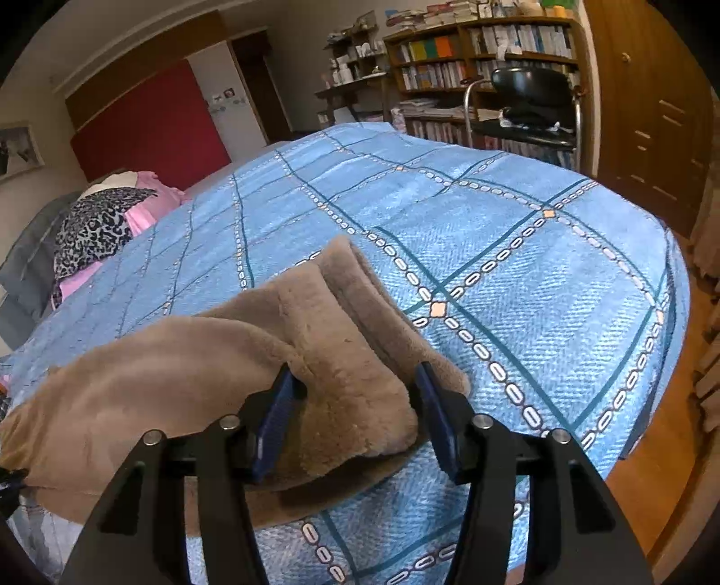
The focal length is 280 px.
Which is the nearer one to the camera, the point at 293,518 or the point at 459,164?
the point at 293,518

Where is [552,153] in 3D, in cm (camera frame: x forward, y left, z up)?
(124.5, -125.0, 91.1)

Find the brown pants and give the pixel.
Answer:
[189, 387]

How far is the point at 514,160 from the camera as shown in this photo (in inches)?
10.48

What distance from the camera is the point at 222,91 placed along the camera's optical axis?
271.3 centimetres

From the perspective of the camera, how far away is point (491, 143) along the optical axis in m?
1.586

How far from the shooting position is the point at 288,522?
9.9 cm

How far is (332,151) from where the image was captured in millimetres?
569

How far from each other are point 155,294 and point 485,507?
1.583 feet

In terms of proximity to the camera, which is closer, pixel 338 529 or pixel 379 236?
pixel 338 529

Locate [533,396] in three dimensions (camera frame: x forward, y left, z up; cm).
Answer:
(10.7, -8.6, -4.8)

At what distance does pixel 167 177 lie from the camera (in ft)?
8.578

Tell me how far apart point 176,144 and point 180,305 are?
3497 millimetres

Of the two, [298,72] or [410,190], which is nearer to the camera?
[410,190]

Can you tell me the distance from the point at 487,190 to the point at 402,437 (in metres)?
0.244

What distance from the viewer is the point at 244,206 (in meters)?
0.494

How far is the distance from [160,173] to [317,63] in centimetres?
254.4

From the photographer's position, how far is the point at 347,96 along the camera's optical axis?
2.914m
